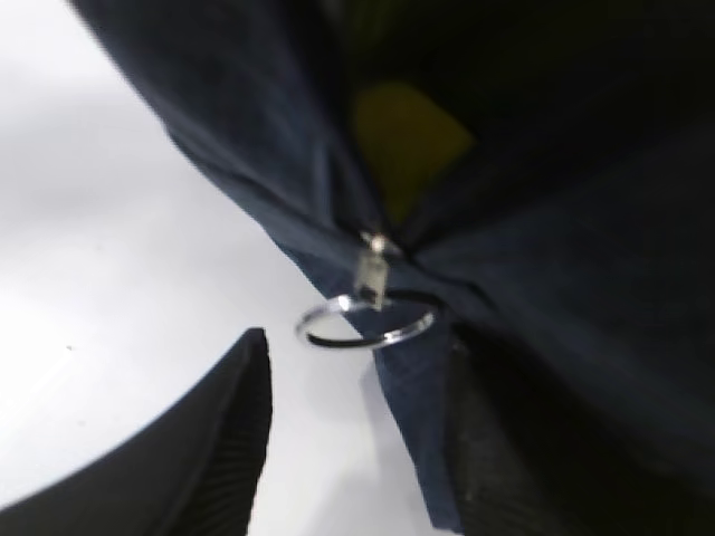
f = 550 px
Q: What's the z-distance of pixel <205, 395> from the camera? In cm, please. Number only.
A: 8.8
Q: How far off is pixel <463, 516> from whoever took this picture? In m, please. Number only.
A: 0.105
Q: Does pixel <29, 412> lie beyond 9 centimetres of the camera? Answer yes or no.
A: Yes
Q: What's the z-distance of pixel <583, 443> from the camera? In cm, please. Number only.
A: 7.5
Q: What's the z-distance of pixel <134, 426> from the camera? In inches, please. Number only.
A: 6.9
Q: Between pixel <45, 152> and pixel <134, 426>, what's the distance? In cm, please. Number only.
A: 12.3
